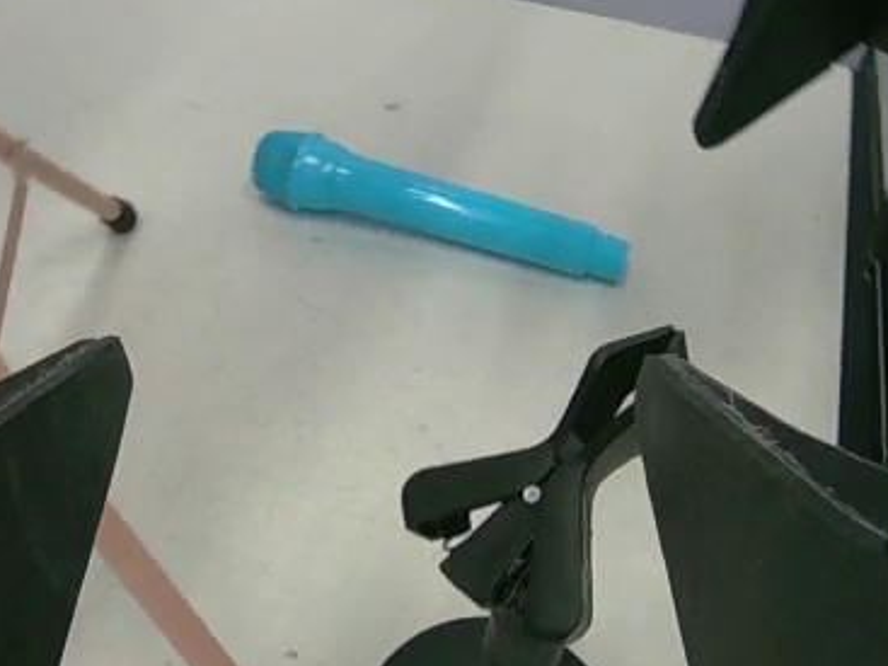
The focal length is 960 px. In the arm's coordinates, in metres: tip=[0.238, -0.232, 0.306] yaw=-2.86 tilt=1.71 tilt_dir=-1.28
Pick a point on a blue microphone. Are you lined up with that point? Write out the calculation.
Blue microphone: pixel (439, 207)
Where the gripper would land if it went straight down: below the image
Offset right in the image ≈ 0.019 m
Offset up in the image ≈ 0.341 m
Image right, in the arm's axes = (cos(yaw), sin(yaw)) = (cos(-2.86), sin(-2.86)) = (-0.961, -0.278)
Image up, in the arm's axes = (-sin(yaw), cos(yaw)) = (0.278, -0.961)
Move = offset right × image right + offset up × image up = 0.019 × (-0.961, -0.278) + 0.341 × (0.278, -0.961) = (0.077, -0.333) m
Goal = tip + move = (0.238, -0.232) + (0.077, -0.333) = (0.315, -0.565) m
Distance to move = √(0.077² + (-0.333)²) = 0.342 m
Lined up (within 0.02 m)? 0.342 ≥ 0.02, so no
